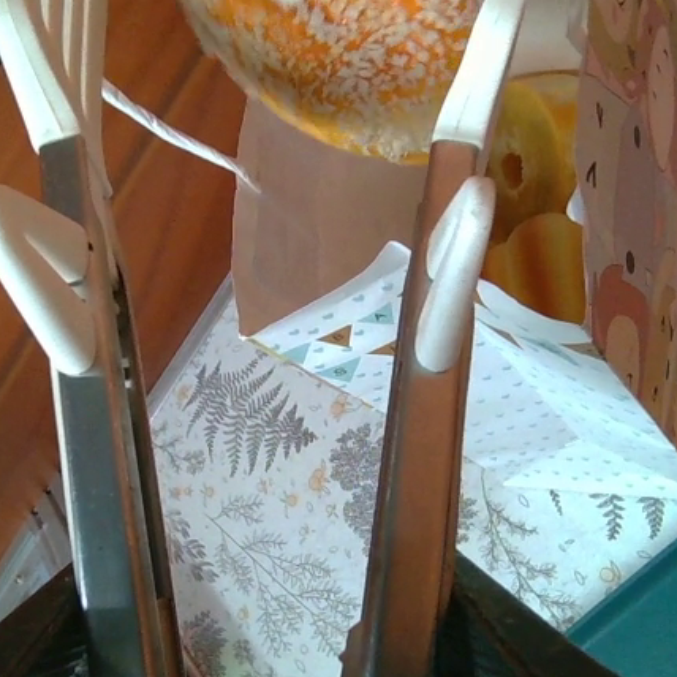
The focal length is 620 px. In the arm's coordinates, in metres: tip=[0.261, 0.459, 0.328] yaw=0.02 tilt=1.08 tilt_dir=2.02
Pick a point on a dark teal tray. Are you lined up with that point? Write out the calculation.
Dark teal tray: at (674, 631)
Going straight down, the gripper lands at: (266, 579)
Offset right in the image: about 0.017 m
Offset up in the image: about 0.003 m
Image right, in the arm's axes = (cos(yaw), sin(yaw)) = (cos(0.02), sin(0.02)) = (1.000, 0.020)
Image up, in the arm's axes = (-sin(yaw), cos(yaw)) = (-0.020, 1.000)
Move = offset right * image right + offset up * image up = 0.017 * (1.000, 0.020) + 0.003 * (-0.020, 1.000) = (0.017, 0.003) m
Goal = tip + move = (0.261, 0.459) + (0.017, 0.003) = (0.278, 0.462) m
Distance to move = sqrt(0.017^2 + 0.003^2) = 0.017 m
Lined up (within 0.02 m)? 0.017 < 0.02, so yes
